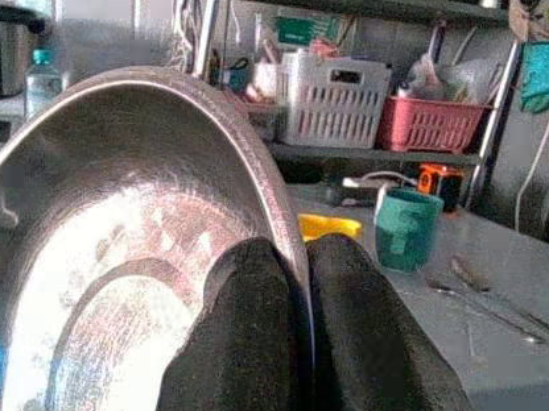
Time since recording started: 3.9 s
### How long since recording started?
It has been 3.9 seconds since recording started.

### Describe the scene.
Two dark gripper fingers hold the rim of a shiny metal bowl or pan in the foreground. Behind it, a grey surface holds a teal cup, metal utensils and a few other items. Farther back, a shelf holds a white basket and a reddish-pink basket, both filled with assorted things.

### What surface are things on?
A grey tabletop or counter

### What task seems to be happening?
The gripper seems to be holding or moving a metal bowl or pan by its rim.

### the depth at the surface at 52,257 (cm)?
18.7

### Of the surface at 454,150 and the surface at 384,204, is the latter farther from the camera?
No.

